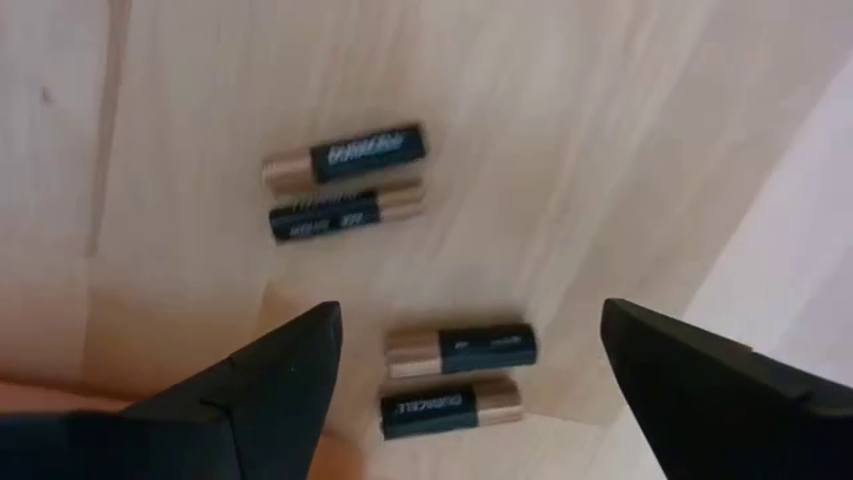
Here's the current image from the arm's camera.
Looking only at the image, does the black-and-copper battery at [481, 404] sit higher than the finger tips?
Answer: no
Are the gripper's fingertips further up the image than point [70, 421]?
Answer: yes
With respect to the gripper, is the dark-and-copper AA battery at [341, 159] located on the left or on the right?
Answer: left
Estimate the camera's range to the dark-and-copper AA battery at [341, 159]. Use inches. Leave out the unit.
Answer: 4
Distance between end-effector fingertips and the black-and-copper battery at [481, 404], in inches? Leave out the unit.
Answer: 2
